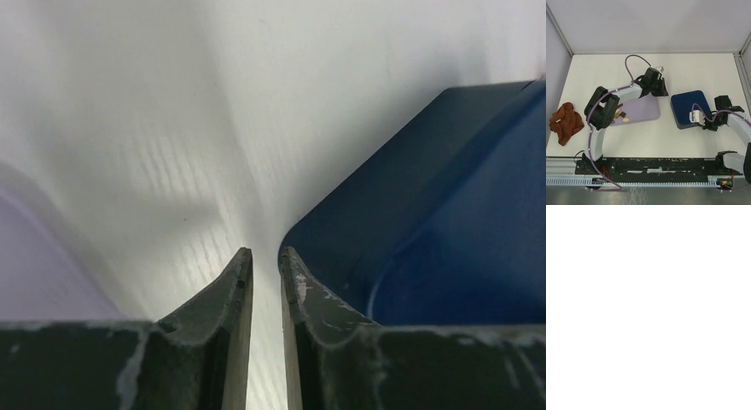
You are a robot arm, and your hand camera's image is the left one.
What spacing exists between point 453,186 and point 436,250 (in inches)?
1.17

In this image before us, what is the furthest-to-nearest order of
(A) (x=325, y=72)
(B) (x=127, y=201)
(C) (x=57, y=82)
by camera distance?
1. (A) (x=325, y=72)
2. (B) (x=127, y=201)
3. (C) (x=57, y=82)

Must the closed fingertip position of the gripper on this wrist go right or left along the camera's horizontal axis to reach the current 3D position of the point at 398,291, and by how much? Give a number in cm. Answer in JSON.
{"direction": "right", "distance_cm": 5.5}

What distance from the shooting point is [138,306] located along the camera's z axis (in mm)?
163

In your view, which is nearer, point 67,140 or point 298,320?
point 298,320

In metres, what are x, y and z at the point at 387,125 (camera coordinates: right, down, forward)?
(0.070, -0.048, 0.226)

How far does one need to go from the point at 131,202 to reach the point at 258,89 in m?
0.08

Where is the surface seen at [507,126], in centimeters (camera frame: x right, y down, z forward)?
(11.5, -3.8, 18.0)

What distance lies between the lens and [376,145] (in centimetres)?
22.4

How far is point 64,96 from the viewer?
0.443 ft

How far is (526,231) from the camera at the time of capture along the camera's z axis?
207 millimetres

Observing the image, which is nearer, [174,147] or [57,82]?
[57,82]

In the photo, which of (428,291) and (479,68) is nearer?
(428,291)

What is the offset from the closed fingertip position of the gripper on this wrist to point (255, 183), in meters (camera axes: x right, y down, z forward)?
(-0.006, -0.030, 0.035)

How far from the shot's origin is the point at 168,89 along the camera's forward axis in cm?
15.4

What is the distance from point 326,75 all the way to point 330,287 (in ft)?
0.36

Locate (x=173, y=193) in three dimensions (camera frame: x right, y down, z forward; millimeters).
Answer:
(-44, -5, 163)

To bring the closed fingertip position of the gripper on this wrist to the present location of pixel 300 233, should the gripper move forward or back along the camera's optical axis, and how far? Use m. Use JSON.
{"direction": "forward", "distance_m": 0.041}

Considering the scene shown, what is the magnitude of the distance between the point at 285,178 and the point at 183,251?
0.212 feet

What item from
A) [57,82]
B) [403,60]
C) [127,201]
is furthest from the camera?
[403,60]

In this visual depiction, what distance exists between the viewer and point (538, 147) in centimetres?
19.6

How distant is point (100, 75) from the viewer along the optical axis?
140 mm

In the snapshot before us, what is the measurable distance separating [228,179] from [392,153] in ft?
0.32

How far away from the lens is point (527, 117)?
18.5cm

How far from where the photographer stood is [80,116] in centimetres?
13.9

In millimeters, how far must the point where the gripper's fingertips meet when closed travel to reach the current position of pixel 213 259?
40

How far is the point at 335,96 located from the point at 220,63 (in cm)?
6.8
